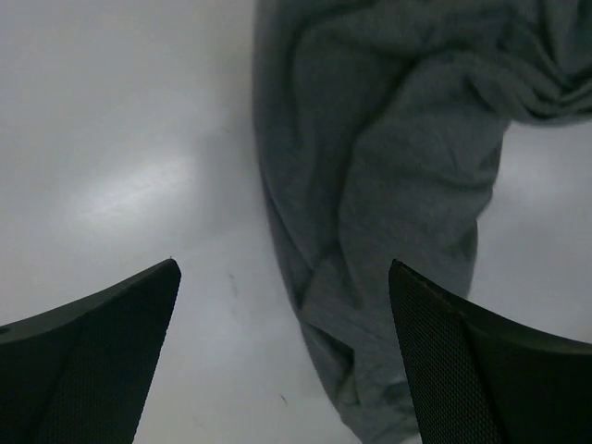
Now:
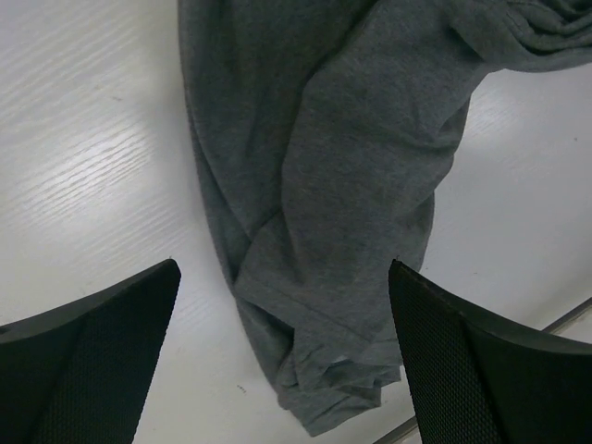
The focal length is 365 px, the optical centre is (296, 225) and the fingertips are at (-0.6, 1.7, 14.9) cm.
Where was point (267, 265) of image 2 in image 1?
[329, 293]
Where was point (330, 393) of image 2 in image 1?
[389, 412]
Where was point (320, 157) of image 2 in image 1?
[371, 199]
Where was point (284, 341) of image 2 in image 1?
[344, 363]
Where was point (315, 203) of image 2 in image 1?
[368, 238]
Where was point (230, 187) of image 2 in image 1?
[295, 227]
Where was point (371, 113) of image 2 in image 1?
[413, 159]
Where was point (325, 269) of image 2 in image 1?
[380, 295]
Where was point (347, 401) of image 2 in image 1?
[405, 422]
